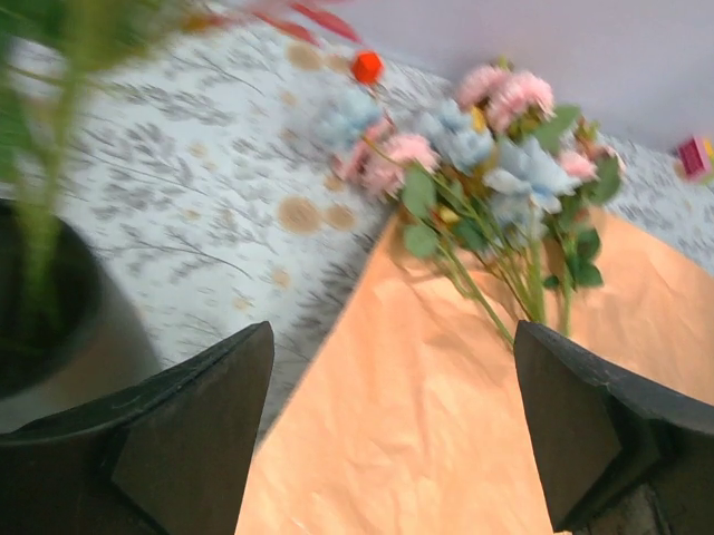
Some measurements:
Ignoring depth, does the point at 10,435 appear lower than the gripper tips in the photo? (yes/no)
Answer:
Yes.
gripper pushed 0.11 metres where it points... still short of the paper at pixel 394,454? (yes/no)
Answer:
No.
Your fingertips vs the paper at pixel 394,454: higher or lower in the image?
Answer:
In the image, the fingertips appear higher than the paper at pixel 394,454.
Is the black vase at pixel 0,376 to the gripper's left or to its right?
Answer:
Left, as far as I can tell.
